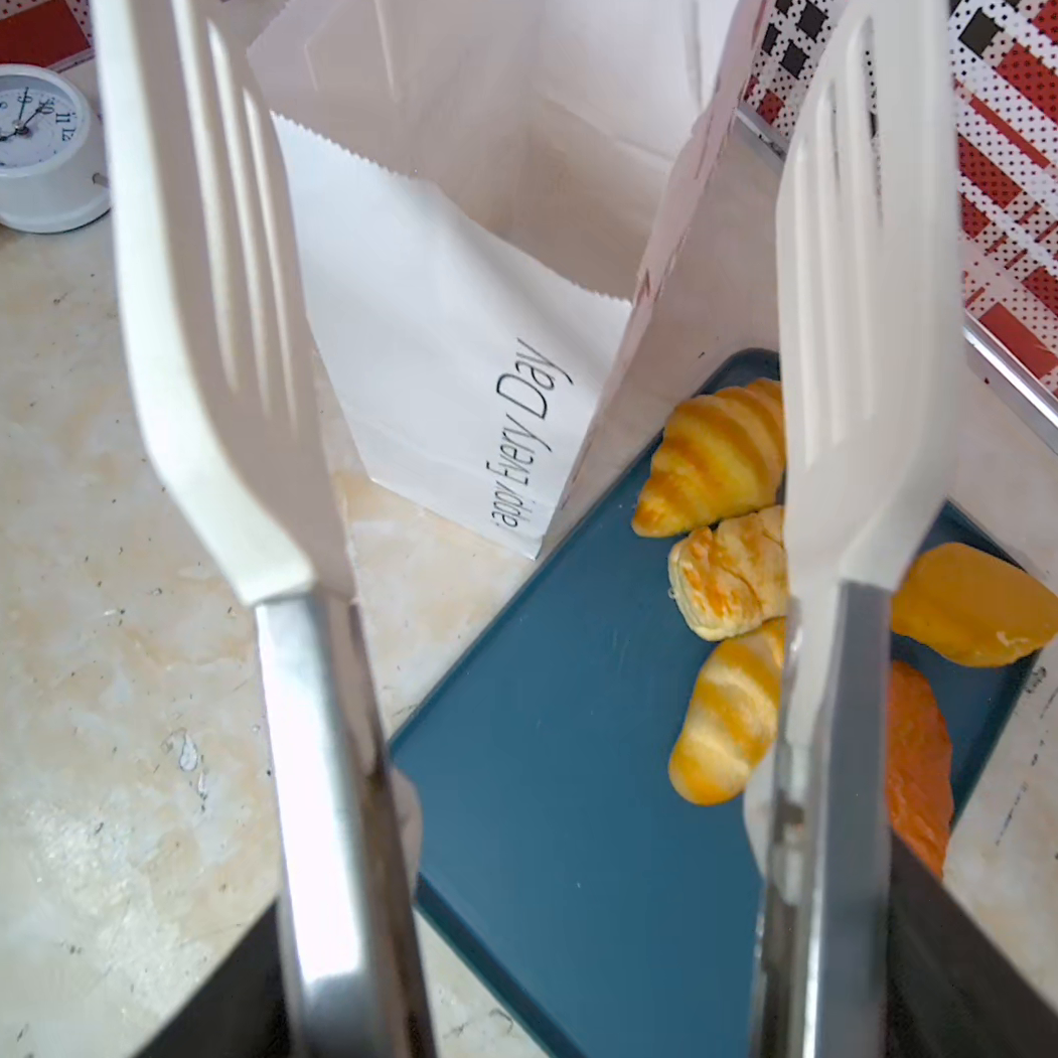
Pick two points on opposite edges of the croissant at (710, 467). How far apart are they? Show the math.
Actual size ≈ 7.2 cm
Edge pixels: (694, 398), (723, 519)
Apparent size = √((723 - 694)² + (519 - 398)²) = 124 px
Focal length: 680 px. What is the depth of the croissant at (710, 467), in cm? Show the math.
Distance = focal length · actual size / apparent size = 680 · 7.2 / 124 = 39.5 cm
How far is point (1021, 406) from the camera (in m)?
0.527
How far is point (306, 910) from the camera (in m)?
0.064
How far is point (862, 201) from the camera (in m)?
0.088
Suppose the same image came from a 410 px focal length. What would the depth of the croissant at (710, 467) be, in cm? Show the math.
Distance = focal length · actual size / apparent size = 410 · 7.2 / 124 = 23.8 cm
